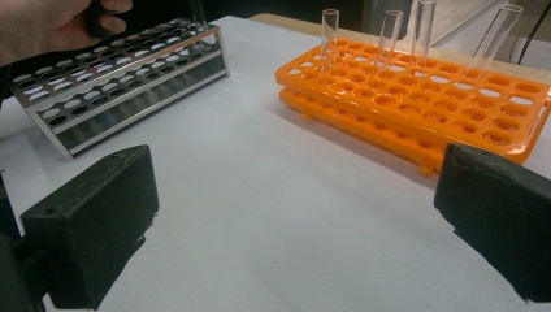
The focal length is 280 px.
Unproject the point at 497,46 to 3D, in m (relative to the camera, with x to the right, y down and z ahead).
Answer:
(0.189, -0.093, 0.238)

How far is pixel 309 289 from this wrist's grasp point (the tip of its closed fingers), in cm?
11.6

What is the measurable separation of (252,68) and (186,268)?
1.073 ft

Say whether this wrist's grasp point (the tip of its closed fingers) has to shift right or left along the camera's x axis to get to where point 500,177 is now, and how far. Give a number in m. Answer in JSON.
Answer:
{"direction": "right", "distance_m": 0.043}

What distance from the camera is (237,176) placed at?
0.908 ft

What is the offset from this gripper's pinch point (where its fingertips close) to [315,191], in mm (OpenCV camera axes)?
(27, 26, 140)

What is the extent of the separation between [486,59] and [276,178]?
21.8 cm

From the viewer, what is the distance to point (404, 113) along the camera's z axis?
0.800ft

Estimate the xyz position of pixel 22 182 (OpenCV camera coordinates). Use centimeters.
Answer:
(-27.1, 2.9, 30.1)

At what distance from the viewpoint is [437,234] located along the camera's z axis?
0.21m

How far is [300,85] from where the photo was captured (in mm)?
305

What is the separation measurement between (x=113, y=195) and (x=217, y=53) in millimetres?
374

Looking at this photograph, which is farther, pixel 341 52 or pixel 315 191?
pixel 341 52

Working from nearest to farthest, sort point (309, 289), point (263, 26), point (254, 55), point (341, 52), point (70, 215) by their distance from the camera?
point (70, 215) < point (309, 289) < point (341, 52) < point (254, 55) < point (263, 26)

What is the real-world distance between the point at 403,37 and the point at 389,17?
201.5 cm

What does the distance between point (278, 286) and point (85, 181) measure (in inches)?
6.34

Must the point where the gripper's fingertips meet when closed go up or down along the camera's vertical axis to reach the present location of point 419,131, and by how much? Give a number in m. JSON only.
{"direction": "up", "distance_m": 0.026}

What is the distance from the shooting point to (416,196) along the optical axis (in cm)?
23.8

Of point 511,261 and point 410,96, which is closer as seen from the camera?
point 511,261

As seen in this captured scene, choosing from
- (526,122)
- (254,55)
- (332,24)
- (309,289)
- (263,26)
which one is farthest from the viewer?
(263,26)

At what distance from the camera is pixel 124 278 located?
209 mm

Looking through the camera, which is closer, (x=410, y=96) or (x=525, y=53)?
(x=410, y=96)

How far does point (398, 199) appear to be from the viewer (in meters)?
0.24

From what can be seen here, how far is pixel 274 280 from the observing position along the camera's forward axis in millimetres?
198

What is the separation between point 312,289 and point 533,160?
0.771ft

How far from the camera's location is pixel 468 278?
0.19 m

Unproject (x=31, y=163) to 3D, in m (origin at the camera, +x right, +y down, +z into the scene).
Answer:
(-0.282, 0.009, 0.324)
